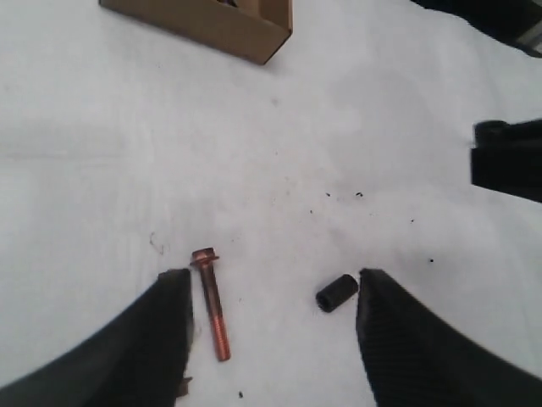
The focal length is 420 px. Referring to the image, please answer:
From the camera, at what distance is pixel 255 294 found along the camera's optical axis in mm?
316

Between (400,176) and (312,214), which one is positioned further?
(400,176)

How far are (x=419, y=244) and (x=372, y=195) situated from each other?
2.86 inches

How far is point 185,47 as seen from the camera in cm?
36.4

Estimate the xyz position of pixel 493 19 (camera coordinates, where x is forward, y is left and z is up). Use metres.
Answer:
(0.767, -0.402, 0.302)

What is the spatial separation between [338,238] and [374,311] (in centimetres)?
27.9

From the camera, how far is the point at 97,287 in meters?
0.26

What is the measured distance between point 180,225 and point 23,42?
167mm

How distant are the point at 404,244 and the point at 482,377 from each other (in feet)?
1.21

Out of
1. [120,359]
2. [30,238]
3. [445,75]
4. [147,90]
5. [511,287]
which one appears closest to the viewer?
[120,359]

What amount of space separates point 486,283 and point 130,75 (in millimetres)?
421

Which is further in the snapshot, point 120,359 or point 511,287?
point 511,287

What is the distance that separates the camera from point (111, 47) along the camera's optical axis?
32.8cm

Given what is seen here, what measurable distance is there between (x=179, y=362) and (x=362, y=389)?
0.28 metres

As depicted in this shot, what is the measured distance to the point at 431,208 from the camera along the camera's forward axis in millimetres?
464

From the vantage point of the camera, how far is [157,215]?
0.982ft

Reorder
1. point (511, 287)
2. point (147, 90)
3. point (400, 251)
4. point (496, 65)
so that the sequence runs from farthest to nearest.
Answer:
point (496, 65) > point (511, 287) > point (400, 251) > point (147, 90)

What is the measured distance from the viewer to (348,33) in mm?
499

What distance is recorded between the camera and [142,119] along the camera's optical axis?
1.049ft

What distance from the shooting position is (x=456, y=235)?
1.542 feet

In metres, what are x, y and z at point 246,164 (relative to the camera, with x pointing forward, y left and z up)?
(0.355, 0.022, 0.018)

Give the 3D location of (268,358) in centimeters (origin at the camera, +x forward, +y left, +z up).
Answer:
(30.4, 0.2, -12.5)

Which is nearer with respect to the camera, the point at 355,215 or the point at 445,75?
the point at 355,215
